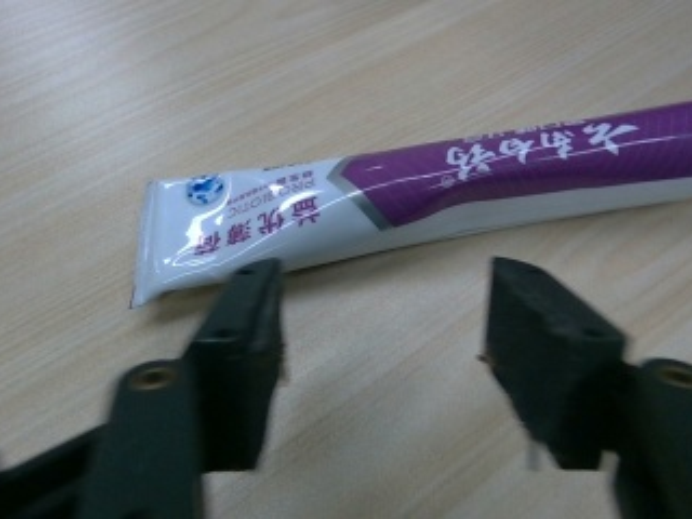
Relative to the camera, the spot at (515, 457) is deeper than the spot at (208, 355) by five centimetres.
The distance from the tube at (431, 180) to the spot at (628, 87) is twelve centimetres.
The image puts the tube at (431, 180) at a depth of thirteen centimetres.
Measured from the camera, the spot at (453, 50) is twenty centimetres away.
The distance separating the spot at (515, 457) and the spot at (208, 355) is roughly nine centimetres.
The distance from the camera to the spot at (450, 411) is thirteen centimetres.
